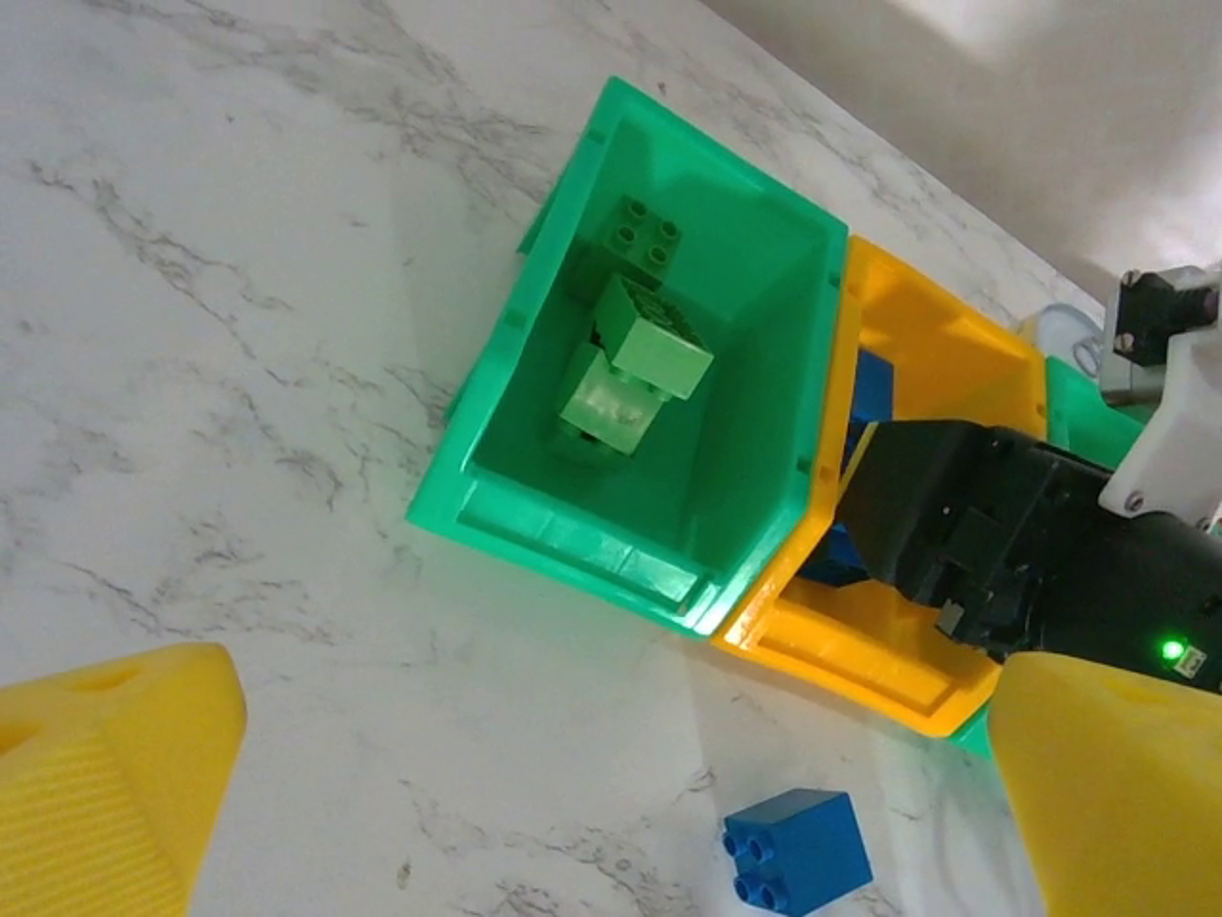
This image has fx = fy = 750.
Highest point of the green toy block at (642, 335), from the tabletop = 81 millimeters
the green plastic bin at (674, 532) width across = 120 millimeters
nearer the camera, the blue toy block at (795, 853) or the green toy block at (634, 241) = the blue toy block
